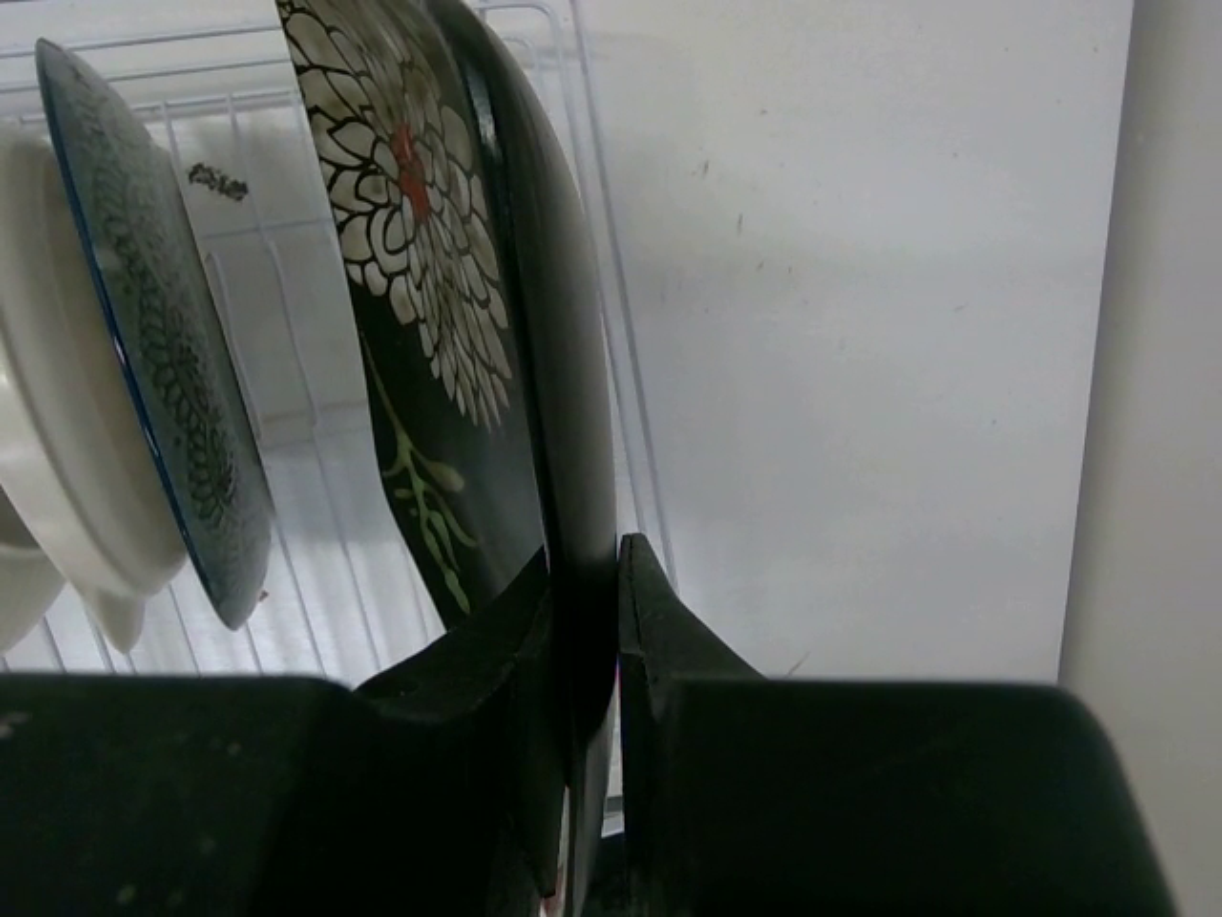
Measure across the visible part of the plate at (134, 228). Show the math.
Actual size ≈ 18.5 cm
Edge pixels: (83, 62), (249, 612)
Size in the image = √((249 - 83)² + (612 - 62)²) = 575 px
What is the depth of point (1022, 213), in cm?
48.8
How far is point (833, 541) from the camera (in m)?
0.50
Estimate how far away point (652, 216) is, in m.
0.43
